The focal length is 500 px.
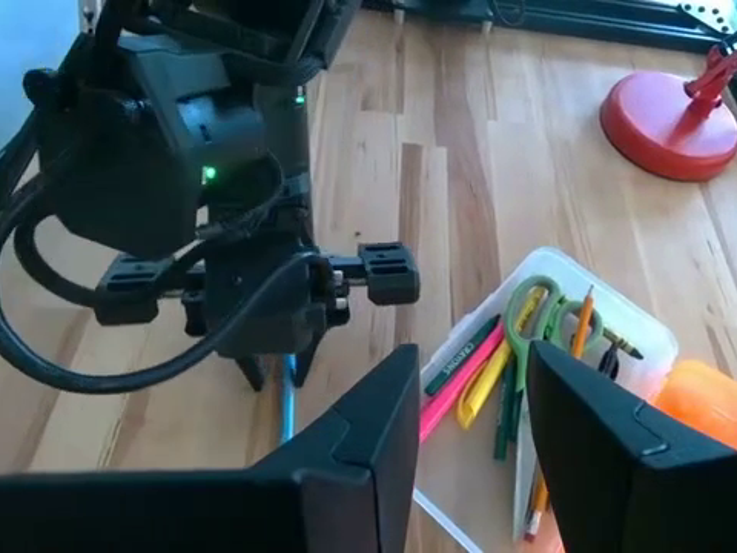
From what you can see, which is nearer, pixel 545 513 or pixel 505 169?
pixel 545 513

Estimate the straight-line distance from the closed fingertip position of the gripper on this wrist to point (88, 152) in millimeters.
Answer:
151

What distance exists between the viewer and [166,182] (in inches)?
7.13

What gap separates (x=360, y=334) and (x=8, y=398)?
0.23 meters

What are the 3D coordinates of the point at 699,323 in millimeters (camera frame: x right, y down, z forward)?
(283, 40, 394)

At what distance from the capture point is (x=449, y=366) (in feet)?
1.17

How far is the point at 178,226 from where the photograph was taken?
190 millimetres

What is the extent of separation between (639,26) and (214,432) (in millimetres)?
668

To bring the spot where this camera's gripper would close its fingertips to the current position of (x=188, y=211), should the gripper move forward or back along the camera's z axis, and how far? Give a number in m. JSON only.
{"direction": "forward", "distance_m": 0.080}

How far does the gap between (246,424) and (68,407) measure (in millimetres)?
114

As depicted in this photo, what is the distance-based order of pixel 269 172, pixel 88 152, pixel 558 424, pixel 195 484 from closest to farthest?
pixel 195 484
pixel 558 424
pixel 88 152
pixel 269 172

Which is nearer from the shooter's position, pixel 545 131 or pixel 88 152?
pixel 88 152

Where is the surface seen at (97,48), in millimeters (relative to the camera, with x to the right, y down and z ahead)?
(-89, -75, 173)

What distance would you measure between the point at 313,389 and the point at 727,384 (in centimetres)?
29.8

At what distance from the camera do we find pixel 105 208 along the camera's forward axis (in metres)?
0.19

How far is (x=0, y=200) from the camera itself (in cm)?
42.5

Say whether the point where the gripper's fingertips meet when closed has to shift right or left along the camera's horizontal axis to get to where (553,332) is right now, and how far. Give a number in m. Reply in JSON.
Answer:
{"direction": "right", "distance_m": 0.117}

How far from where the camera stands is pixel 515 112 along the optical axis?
0.52 m

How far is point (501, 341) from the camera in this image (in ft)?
1.20

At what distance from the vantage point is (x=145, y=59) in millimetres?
166

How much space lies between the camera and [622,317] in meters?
0.36

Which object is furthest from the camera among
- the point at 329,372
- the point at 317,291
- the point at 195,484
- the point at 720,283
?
the point at 720,283

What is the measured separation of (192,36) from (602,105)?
478 mm

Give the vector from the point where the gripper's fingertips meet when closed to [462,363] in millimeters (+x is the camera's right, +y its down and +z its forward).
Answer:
(47, 44, 250)

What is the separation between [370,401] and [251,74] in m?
0.17

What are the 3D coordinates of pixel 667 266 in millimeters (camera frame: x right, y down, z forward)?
(272, -9, 423)

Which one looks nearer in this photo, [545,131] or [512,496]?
[512,496]
